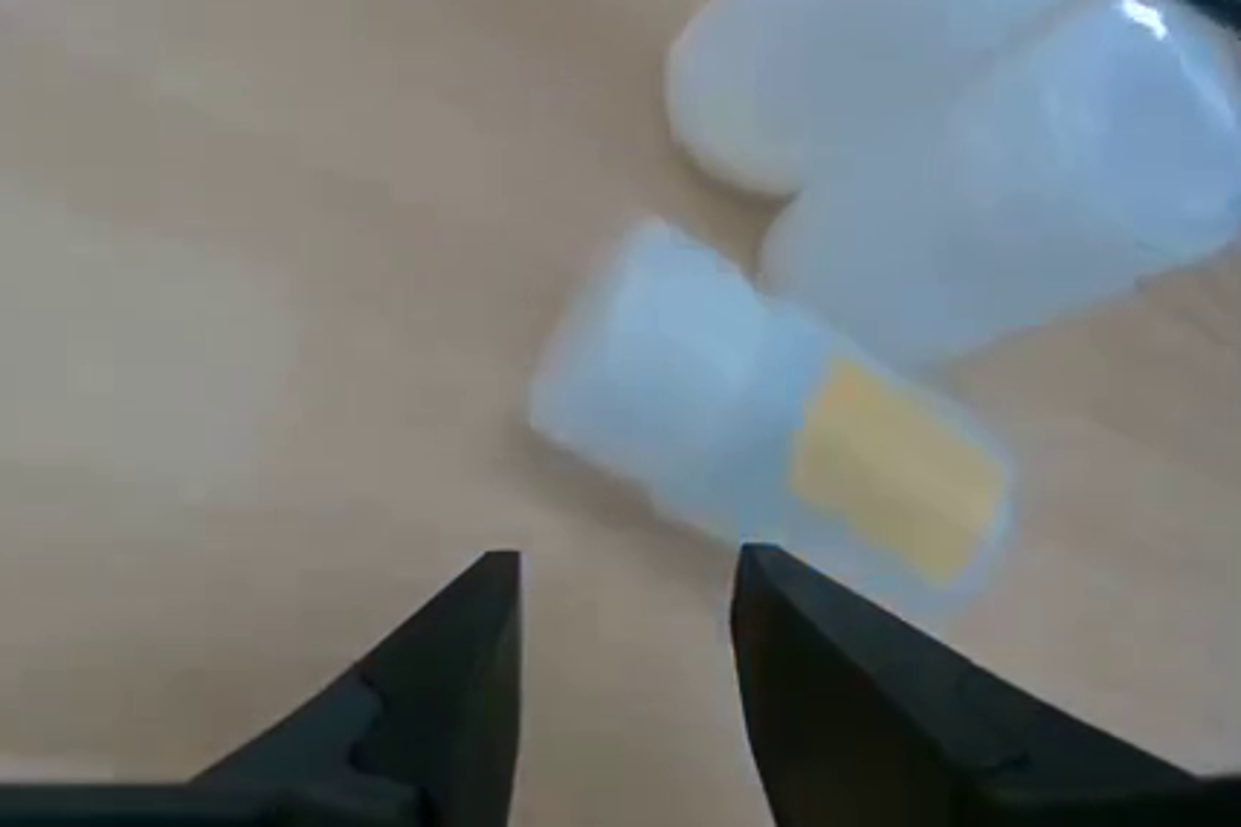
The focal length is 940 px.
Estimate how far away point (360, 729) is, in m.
0.064
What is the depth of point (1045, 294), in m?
0.122
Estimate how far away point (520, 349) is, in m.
0.138
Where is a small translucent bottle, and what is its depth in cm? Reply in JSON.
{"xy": [1082, 181], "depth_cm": 10.7}
